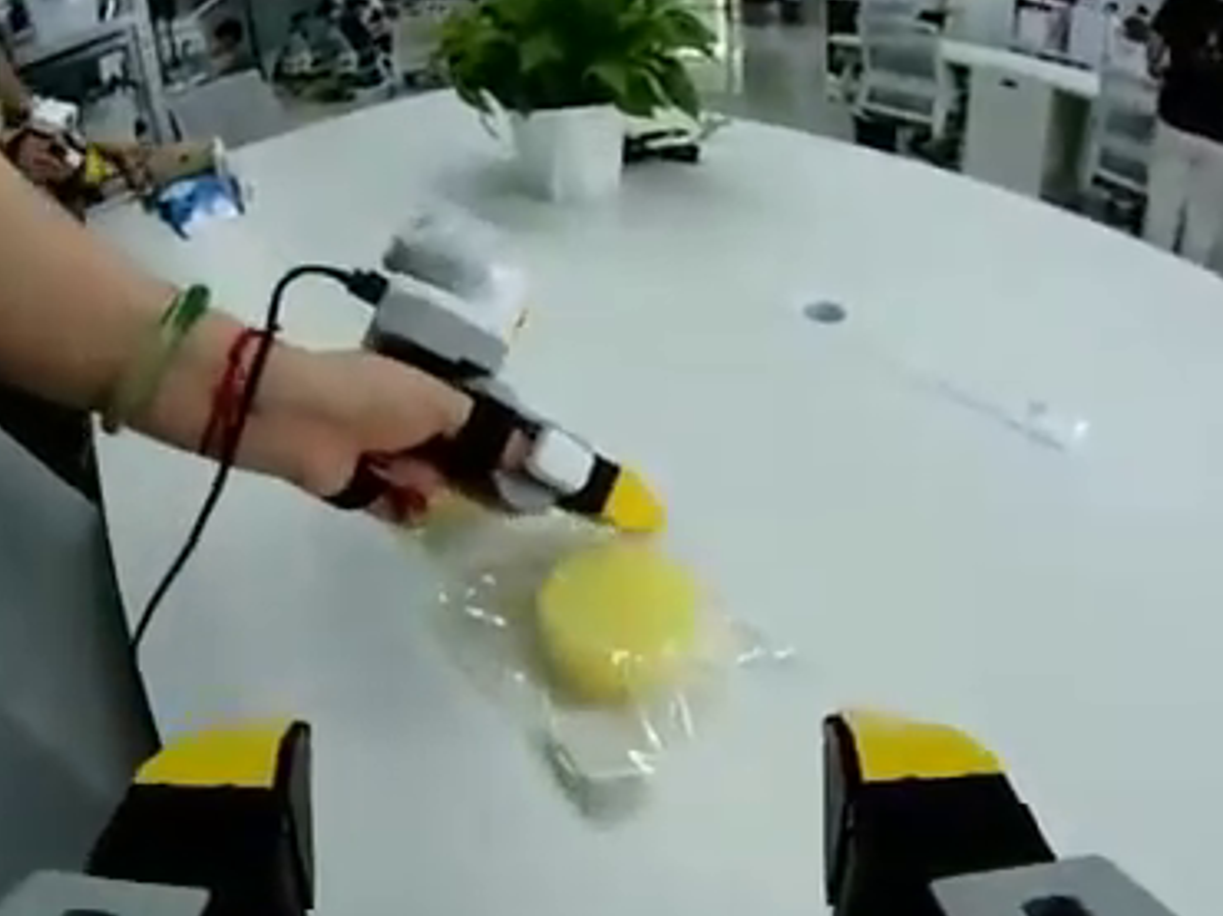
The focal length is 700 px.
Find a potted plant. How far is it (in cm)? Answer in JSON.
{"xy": [573, 51], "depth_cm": 76.2}
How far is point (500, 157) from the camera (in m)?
1.15
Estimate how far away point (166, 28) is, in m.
4.46
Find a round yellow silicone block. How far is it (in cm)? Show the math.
Location: (616, 606)
Edges: (544, 647), (697, 596)
Size in pixels = sqrt((697 - 544)**2 + (647 - 596)**2) = 161 px
True size ~ 7.5 cm
Distance = focal length * true size / size in pixels = 700 * 7.5 / 161 = 32.6 cm
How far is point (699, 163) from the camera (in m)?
1.02
